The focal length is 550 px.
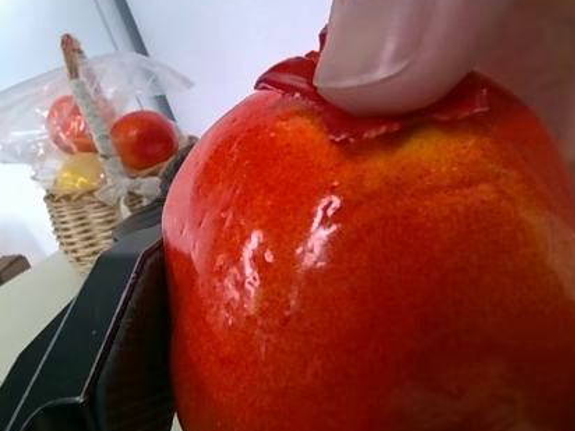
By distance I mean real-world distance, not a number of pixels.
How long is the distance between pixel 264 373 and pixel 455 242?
26 mm

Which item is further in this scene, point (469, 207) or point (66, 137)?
point (66, 137)

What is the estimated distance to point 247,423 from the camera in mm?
65

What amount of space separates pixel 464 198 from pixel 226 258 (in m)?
0.029

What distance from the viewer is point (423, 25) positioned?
0.066 meters

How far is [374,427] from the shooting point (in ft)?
0.204

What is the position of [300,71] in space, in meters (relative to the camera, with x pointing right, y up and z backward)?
(0.002, 0.020, -0.076)

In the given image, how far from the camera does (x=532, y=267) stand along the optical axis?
6.2 cm

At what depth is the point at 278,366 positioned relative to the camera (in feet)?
0.206

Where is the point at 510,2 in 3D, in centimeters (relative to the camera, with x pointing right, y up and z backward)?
(2.7, 2.6, -6.7)

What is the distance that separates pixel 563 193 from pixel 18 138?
62.2 centimetres

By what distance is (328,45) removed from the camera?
6.8 centimetres

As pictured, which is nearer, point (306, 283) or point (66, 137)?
point (306, 283)

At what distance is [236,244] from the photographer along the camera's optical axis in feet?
0.221

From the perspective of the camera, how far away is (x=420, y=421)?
0.062 meters

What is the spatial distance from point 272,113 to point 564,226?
0.039 metres

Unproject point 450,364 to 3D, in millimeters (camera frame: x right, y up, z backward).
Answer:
(18, -17, -62)

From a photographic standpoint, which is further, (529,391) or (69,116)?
(69,116)

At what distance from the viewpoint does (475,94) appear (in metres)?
0.068

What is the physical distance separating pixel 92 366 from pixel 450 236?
0.043m
